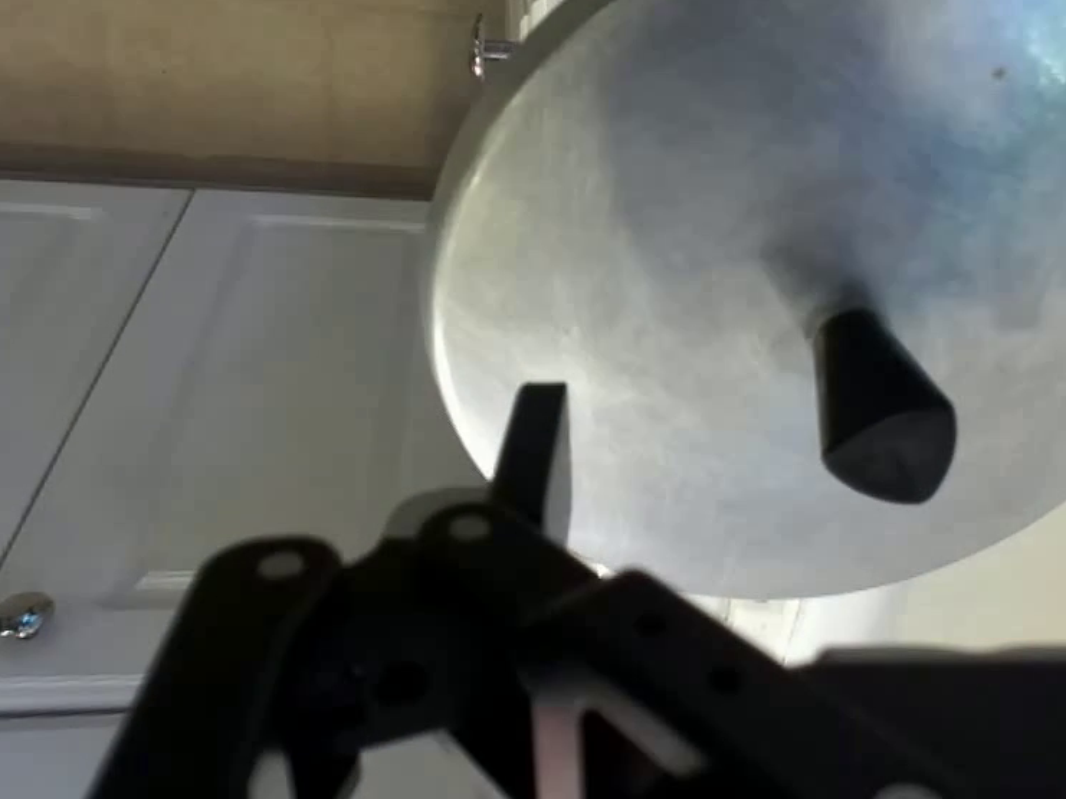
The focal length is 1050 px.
<question>To reach the lid starting at the black knob, which would be the wrong way to move in the image, right or left?</question>
<answer>right</answer>
<question>Where would you grab the lid, its right or left side, to pull it out toward the nearest side edge of the image?</question>
<answer>right</answer>
